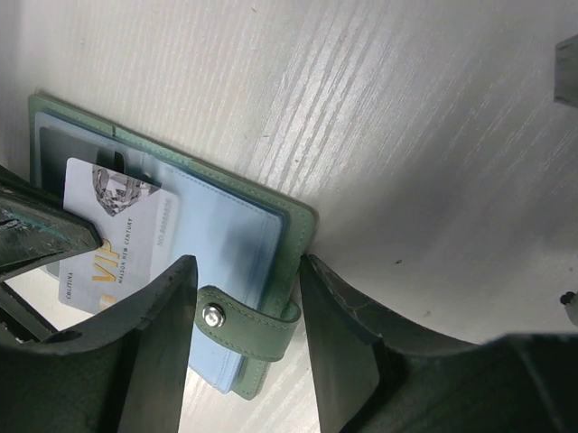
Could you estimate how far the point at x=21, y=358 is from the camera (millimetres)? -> Looks like 38 mm.
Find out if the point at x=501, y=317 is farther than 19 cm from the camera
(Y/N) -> N
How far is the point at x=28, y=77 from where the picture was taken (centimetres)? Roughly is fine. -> Around 19 cm.
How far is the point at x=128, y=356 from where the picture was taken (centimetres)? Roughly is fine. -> Estimated at 6 cm.
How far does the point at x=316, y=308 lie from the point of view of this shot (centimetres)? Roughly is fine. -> About 11 cm from the camera.
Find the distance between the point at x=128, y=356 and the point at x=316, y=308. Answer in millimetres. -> Approximately 60 mm.
